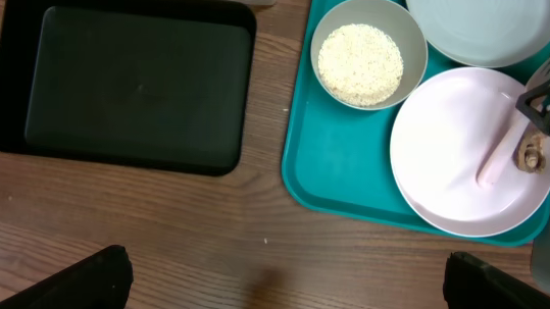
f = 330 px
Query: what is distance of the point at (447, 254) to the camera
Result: Roughly 37.1 cm.
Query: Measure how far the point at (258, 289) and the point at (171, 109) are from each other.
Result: Close to 22.8 cm.
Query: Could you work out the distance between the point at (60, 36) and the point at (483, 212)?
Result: Around 53.2 cm, point to point.
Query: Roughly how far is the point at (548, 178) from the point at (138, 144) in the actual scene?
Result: Roughly 46.1 cm.
